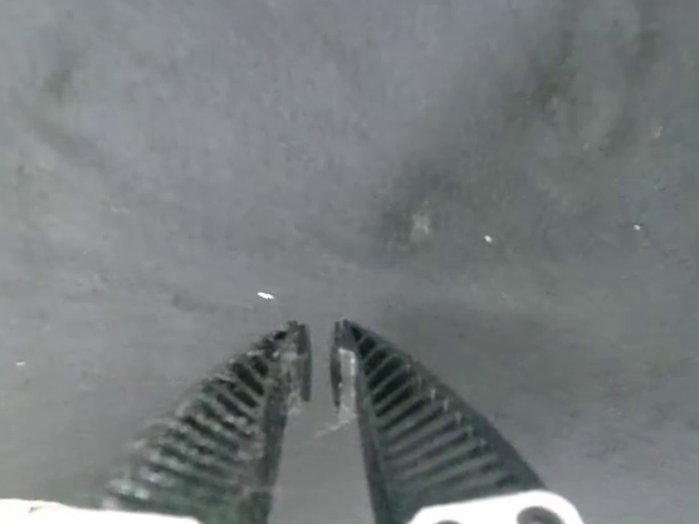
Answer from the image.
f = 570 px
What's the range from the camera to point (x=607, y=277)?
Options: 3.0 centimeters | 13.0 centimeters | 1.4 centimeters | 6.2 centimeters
13.0 centimeters
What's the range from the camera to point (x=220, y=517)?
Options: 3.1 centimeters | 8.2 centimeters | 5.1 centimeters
8.2 centimeters
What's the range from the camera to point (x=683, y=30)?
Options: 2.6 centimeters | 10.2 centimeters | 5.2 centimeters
10.2 centimeters
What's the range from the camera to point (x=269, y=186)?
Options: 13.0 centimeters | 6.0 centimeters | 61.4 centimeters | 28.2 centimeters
13.0 centimeters
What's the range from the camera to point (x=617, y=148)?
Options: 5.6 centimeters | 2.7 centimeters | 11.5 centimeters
11.5 centimeters
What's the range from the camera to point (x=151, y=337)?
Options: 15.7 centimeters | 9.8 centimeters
15.7 centimeters
